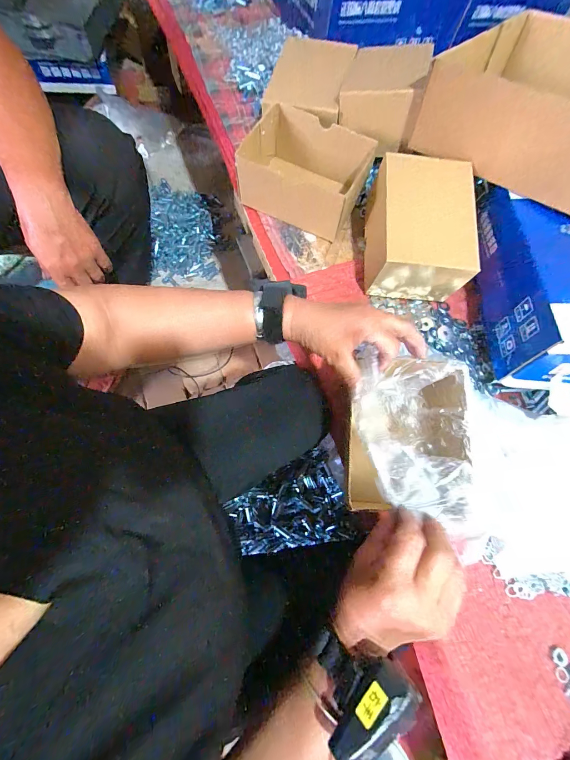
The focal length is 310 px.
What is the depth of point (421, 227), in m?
0.425
